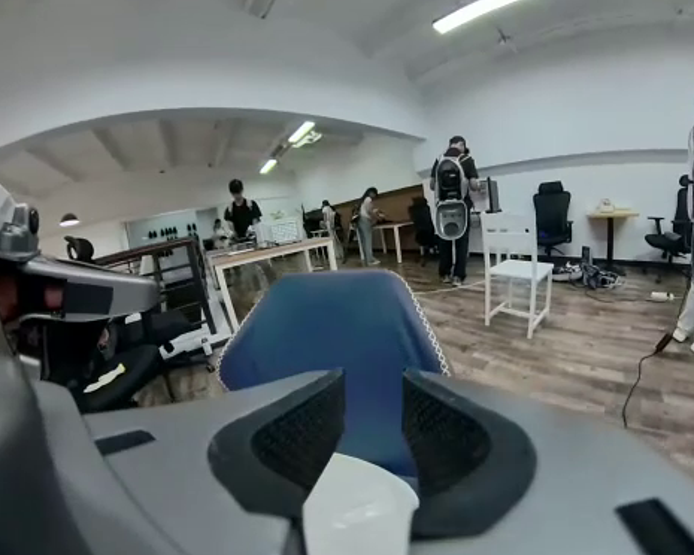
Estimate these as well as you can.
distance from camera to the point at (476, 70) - 209.8 centimeters.
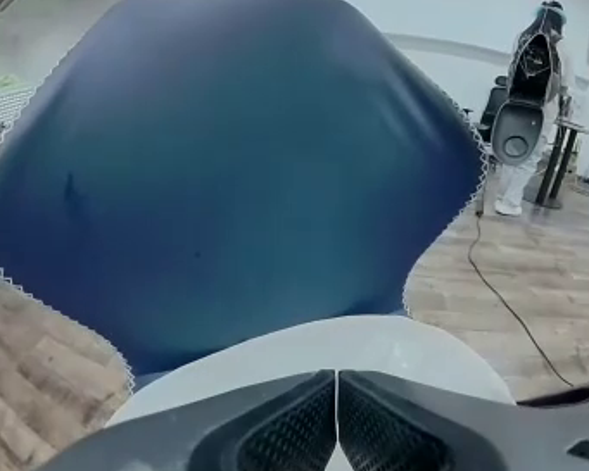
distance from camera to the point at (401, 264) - 30.1 centimeters.
